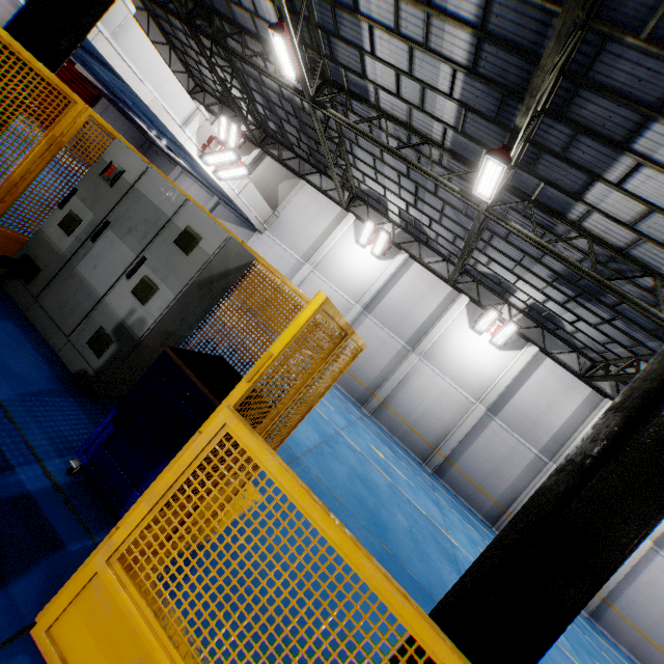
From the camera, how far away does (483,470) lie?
52.0ft

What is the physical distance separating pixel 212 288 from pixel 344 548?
9.89 ft

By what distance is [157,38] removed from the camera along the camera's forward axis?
20359 mm

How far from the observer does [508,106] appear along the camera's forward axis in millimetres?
8211

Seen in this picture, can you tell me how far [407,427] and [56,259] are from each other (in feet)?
52.1

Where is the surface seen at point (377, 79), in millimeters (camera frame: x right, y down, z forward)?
(1451, -8121, 10672)

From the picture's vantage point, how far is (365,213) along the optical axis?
19422mm

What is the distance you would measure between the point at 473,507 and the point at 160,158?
2901 cm

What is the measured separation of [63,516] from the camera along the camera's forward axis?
2.24 meters

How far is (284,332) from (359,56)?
40.4 feet

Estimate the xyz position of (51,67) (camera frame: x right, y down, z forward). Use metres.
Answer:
(-3.70, -3.48, 4.38)

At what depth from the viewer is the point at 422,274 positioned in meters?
18.1

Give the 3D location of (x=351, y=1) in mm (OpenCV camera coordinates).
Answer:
(518, -8919, 8961)

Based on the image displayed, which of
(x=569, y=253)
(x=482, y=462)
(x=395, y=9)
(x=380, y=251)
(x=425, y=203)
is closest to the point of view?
(x=395, y=9)

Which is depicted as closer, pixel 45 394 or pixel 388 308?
pixel 45 394

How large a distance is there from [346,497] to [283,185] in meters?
19.7

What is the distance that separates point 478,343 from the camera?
664 inches

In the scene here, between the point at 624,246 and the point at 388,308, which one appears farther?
the point at 388,308

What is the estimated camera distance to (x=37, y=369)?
319 centimetres

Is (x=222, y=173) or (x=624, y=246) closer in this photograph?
(x=624, y=246)

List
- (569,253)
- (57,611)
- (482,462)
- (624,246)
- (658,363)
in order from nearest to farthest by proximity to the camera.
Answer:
(57,611) → (658,363) → (624,246) → (569,253) → (482,462)

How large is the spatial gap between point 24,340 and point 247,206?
1621 centimetres

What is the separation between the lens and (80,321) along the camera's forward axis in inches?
140
